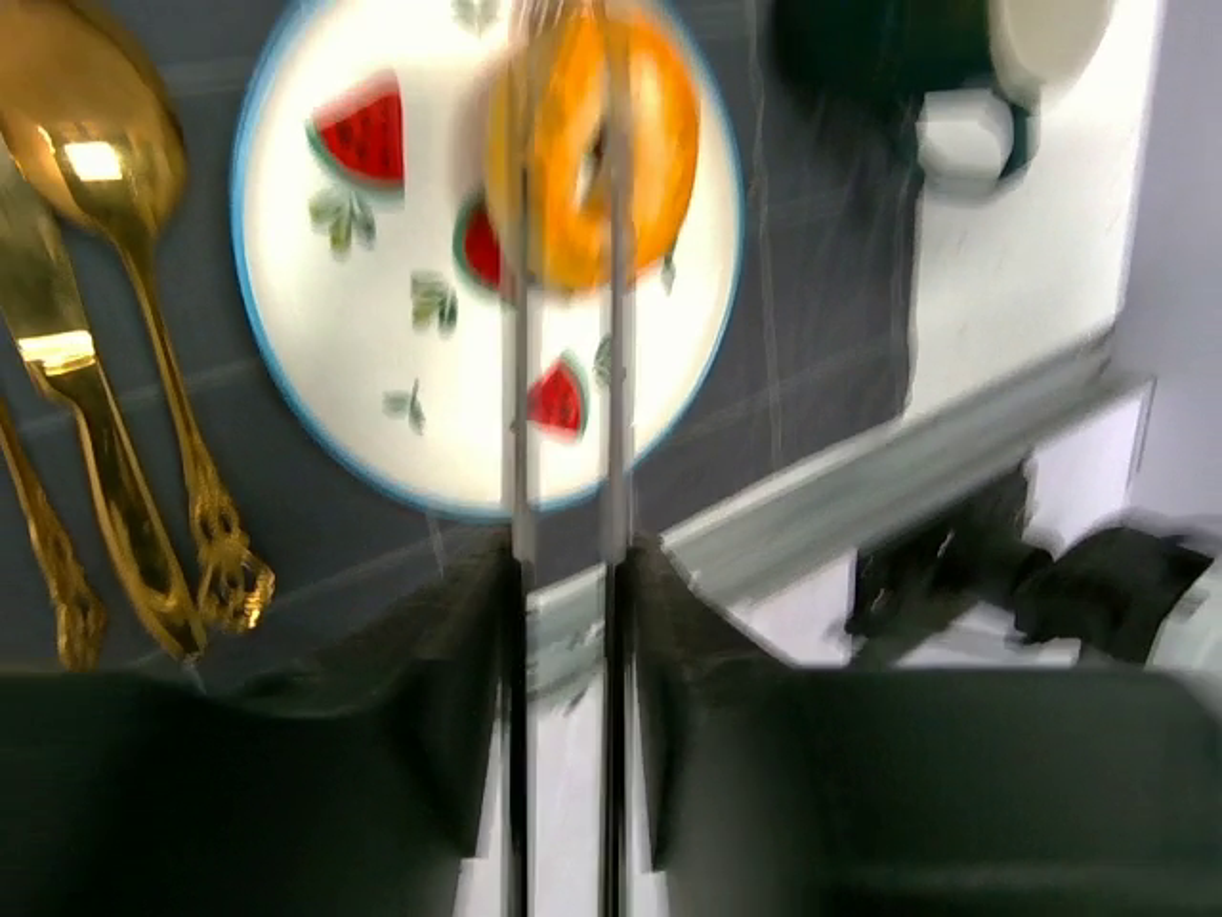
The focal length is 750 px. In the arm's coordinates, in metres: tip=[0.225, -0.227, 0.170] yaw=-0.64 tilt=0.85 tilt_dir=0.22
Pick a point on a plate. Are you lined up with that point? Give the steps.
Plate: pixel (367, 253)
Where the gripper would land, going straight down: (344, 423)
Gap right in the image ≈ 0.015 m
Gap up in the image ≈ 0.057 m
Image right, in the arm's axes = (cos(yaw), sin(yaw)) = (cos(-0.64), sin(-0.64)) = (0.802, -0.597)
Image up, in the arm's axes = (-sin(yaw), cos(yaw)) = (0.597, 0.802)
Move = gap right × image right + gap up × image up = 0.015 × (0.802, -0.597) + 0.057 × (0.597, 0.802) = (0.046, 0.037) m
Target = tip + move = (0.225, -0.227) + (0.046, 0.037) = (0.271, -0.190) m
Distance to move = √(0.046² + 0.037²) = 0.059 m
Lined up (within 0.02 m)? 0.059 ≥ 0.02, so no
